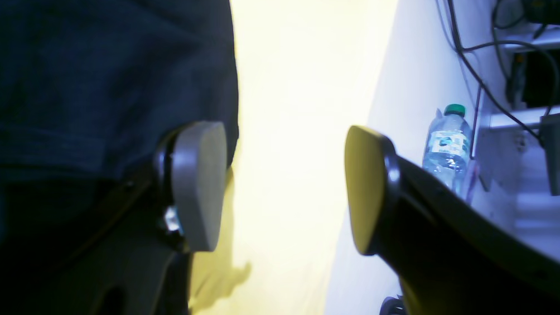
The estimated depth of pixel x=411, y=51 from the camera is 47.1 cm.
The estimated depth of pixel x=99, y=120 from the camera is 16.8 cm.
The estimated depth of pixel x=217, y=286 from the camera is 23.4 cm.
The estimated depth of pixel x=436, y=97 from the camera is 56.0 cm.
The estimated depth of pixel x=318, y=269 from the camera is 32.3 cm.
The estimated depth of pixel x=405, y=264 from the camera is 7.9 cm.
